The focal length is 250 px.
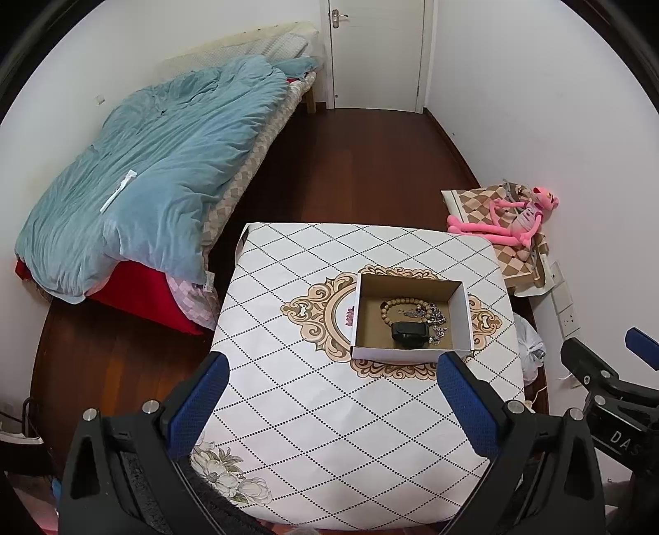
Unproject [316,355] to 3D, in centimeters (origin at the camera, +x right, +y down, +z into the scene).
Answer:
(-2.3, 12.3, 39.8)

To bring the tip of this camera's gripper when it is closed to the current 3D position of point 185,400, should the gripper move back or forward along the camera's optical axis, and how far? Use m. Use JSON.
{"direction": "back", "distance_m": 0.058}

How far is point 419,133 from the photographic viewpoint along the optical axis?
67.97 inches

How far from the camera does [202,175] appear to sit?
0.524m

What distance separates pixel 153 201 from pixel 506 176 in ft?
4.431

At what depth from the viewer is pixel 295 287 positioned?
0.468 meters

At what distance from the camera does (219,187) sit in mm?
601

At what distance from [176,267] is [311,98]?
2122mm

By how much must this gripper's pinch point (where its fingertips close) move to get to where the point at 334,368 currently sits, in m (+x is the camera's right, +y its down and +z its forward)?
(0.006, 0.107, 0.254)

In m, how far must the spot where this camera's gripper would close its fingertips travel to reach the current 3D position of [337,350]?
0.282

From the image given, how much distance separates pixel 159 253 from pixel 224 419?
0.346 m

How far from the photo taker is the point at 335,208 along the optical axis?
1.226 metres

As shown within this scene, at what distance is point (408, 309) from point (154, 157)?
3.029 feet

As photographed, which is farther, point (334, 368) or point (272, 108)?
point (272, 108)

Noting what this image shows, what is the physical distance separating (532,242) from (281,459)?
3.420ft

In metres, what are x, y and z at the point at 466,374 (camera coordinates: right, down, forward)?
(0.055, 0.038, 0.087)

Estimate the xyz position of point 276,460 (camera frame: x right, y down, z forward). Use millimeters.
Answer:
(-81, 273, 305)

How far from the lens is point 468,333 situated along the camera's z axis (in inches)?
13.07

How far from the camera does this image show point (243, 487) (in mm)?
276

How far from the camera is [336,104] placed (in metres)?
2.010

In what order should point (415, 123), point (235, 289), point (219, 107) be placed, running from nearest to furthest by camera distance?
point (235, 289), point (219, 107), point (415, 123)

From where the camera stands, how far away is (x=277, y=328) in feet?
1.396

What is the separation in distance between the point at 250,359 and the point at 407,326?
0.260 m

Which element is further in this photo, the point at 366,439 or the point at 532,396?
the point at 532,396

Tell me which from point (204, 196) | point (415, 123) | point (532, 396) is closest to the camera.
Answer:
point (204, 196)

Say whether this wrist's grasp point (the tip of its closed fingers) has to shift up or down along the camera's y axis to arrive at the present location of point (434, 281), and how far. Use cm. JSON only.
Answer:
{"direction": "up", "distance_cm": 3.2}
